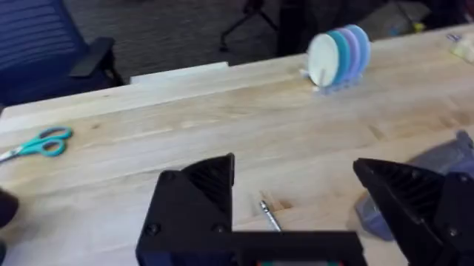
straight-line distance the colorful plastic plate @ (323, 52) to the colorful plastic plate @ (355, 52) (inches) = 2.6
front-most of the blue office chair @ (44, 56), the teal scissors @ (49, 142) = teal scissors
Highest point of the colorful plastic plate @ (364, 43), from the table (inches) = 4.3
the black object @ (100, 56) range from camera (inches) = 37.4
